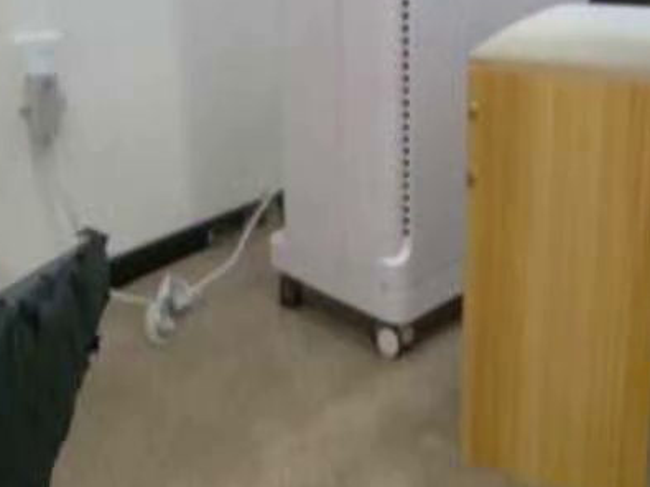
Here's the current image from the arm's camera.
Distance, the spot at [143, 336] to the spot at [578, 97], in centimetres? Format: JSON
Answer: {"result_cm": 81.6}
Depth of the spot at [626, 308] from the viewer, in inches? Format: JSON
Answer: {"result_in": 34.4}
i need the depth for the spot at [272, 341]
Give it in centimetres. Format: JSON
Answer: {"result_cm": 134.7}
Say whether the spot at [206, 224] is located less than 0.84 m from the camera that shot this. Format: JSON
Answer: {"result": false}
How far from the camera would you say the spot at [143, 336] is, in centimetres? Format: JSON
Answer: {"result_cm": 137.9}
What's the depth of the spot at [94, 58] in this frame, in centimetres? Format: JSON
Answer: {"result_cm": 143.7}
